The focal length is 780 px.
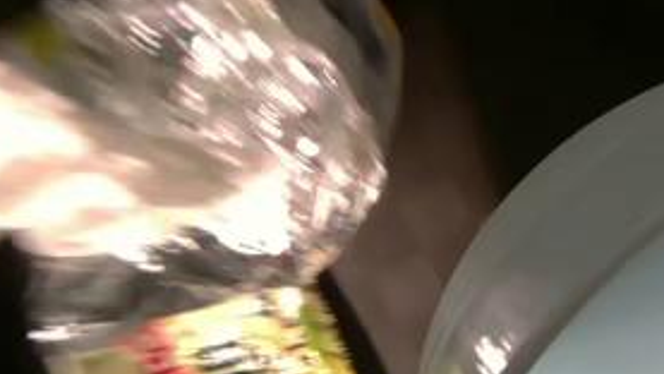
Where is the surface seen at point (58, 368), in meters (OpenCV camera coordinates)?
(-0.052, 0.035, 0.150)

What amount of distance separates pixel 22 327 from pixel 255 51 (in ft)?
0.28

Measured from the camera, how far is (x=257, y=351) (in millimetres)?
161

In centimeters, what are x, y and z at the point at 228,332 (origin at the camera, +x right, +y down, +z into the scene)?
(-2.1, 3.0, 16.0)

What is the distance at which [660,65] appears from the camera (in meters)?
0.16

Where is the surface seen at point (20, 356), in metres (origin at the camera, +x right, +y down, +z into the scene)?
(-0.068, 0.037, 0.173)

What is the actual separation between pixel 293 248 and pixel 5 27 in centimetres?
7.2

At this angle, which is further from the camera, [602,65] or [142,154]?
[602,65]

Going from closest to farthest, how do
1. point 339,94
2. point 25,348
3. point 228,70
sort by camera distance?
point 339,94
point 228,70
point 25,348

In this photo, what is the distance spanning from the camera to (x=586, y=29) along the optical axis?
0.16 meters

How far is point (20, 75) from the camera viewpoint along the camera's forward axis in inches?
5.41

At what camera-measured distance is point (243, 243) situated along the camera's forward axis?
0.484 feet

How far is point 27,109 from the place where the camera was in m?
0.13

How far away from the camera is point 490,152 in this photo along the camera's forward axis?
0.527 feet

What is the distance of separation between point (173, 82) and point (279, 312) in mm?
50

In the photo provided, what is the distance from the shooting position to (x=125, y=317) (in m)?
0.15

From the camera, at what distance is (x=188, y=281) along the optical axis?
5.99 inches

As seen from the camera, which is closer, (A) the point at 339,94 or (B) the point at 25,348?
(A) the point at 339,94

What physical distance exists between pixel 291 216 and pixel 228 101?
24mm

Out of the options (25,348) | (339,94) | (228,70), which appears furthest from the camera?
(25,348)

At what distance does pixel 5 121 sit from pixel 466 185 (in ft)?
0.29

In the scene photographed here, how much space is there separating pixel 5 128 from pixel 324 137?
54 millimetres
